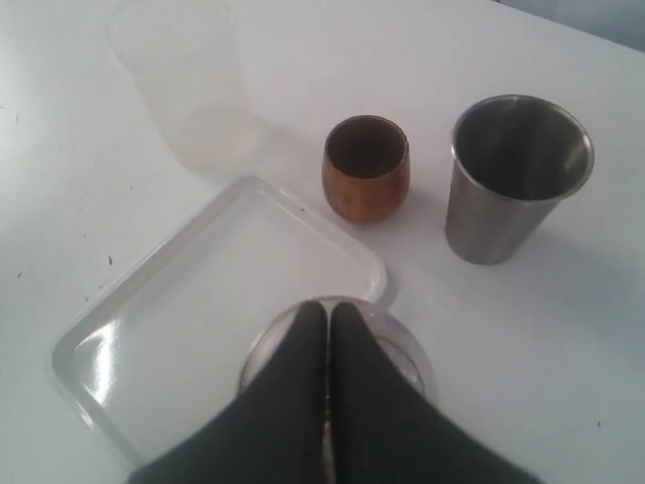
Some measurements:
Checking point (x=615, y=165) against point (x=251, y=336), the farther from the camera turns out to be point (x=615, y=165).
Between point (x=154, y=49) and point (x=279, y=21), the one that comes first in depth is point (x=154, y=49).
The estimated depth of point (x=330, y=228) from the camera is 443mm.
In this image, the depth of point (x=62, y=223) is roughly 471mm.
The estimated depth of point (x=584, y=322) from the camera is 398mm.
